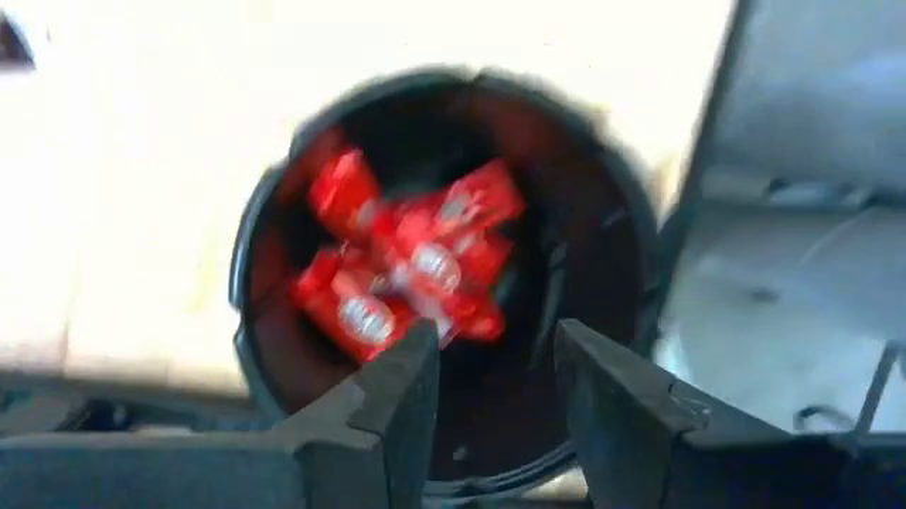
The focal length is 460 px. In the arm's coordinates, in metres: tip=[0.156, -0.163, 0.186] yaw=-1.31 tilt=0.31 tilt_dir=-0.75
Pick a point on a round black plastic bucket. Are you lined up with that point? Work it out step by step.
Round black plastic bucket: at (514, 437)
Going straight down, the gripper lands at: (410, 252)
Offset right in the picture ≈ 0.039 m
Offset up in the picture ≈ -0.082 m
Picture right, in the arm's axes = (cos(yaw), sin(yaw)) = (cos(-1.31), sin(-1.31)) = (0.258, -0.966)
Picture up, in the arm's axes = (-sin(yaw), cos(yaw)) = (0.966, 0.258)
Move = offset right × picture right + offset up × picture up = 0.039 × (0.258, -0.966) + (-0.082) × (0.966, 0.258) = (-0.069, -0.059) m
Goal = tip + move = (0.156, -0.163) + (-0.069, -0.059) = (0.087, -0.222) m
Length of the move = √((-0.069)² + (-0.059)²) = 0.091 m
Lined up (within 0.02 m)? 0.091 ≥ 0.02, so no
